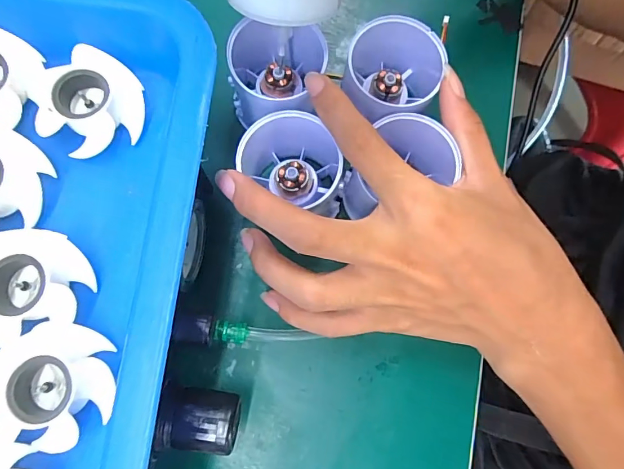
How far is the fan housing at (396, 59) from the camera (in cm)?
23.8
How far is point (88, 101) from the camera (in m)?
0.17
